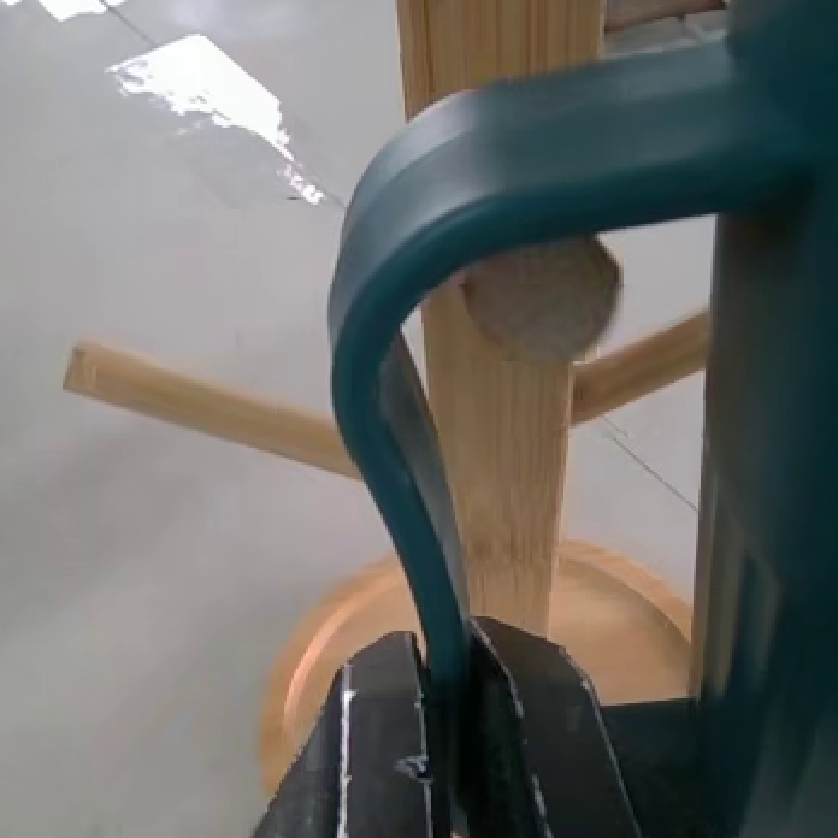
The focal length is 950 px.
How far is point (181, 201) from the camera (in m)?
0.416
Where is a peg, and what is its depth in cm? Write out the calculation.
Position in the image: (540, 297)
Opposite edges: (473, 319), (619, 289)
Apparent size = √((619 - 473)² + (319 - 289)²) = 149 px
True size ≈ 1.3 cm
Distance = focal length · true size / apparent size = 950 · 1.3 / 149 = 8.3 cm
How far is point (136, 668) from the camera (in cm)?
27.0
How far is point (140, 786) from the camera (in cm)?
24.9
